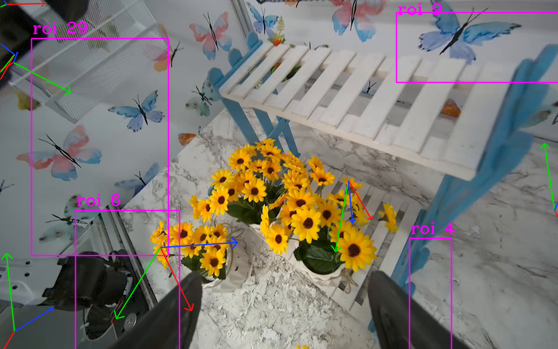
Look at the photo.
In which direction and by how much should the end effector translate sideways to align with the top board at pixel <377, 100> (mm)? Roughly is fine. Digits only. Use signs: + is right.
83
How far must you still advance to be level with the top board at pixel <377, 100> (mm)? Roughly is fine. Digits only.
117
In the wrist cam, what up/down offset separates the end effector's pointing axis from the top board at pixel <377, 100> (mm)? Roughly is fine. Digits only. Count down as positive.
-65
